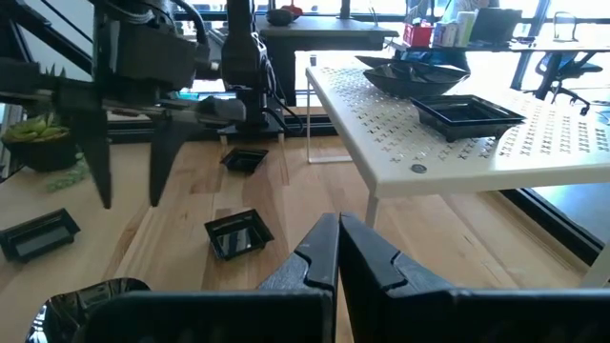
Q: Camera-to-point (305, 232) range? Round it. Tell me briefly.
A: Point (305, 232) appears at a camera distance of 37 cm.
Q: Now find how far point (500, 39) is from point (305, 232). Round it. Tell me briefly.
A: Straight-line distance, point (305, 232) to point (500, 39): 254 cm.
Q: How far into the scene is point (500, 39), counting from the camera? Round it. Tell me briefly.
A: The image puts point (500, 39) at a depth of 223 cm.
Q: From where this photo was taken, how far away is point (22, 137)? Round it. Tell me briefly.
A: Point (22, 137) appears at a camera distance of 43 cm.
Q: I need to know which is nearer the camera, point (143, 144) or point (276, 180). Use a full sentence.
A: Between point (143, 144) and point (276, 180), the one that comes first in depth is point (276, 180).
Q: Which of point (580, 87) or point (548, 157) is the shorter distance from the camera? Use a full sentence.
A: Of point (580, 87) and point (548, 157), the camera is closer to point (548, 157).
